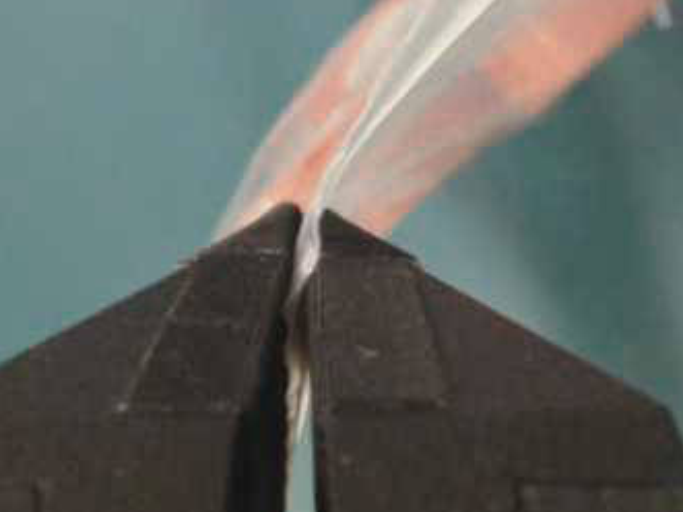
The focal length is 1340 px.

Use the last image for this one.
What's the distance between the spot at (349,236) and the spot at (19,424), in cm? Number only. 5.4
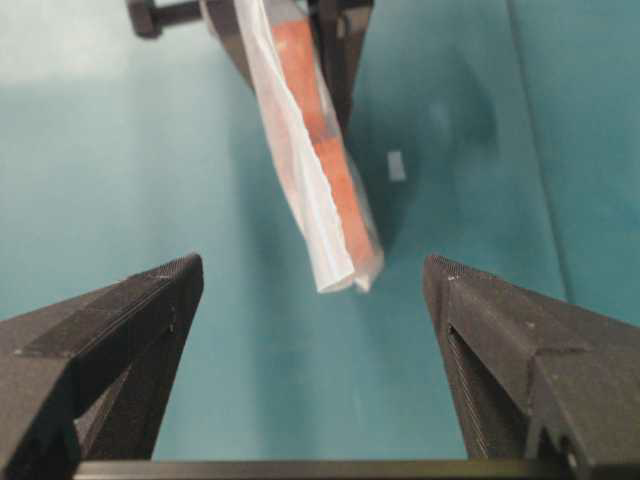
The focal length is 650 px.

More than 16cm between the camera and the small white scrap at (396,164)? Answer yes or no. yes
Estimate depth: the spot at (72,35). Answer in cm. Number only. 42.3
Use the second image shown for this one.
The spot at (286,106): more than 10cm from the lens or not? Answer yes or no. yes
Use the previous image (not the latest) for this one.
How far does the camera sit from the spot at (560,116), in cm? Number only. 33.5
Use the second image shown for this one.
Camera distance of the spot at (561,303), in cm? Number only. 11.2
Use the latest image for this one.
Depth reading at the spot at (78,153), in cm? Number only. 40.9
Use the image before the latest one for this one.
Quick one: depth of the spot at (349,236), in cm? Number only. 13.7
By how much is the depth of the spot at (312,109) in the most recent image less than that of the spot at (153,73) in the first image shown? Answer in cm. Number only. 7.5
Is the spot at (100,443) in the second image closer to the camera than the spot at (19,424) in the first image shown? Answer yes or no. no
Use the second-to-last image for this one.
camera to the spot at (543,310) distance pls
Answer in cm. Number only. 35.0
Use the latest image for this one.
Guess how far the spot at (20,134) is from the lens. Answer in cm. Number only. 41.2
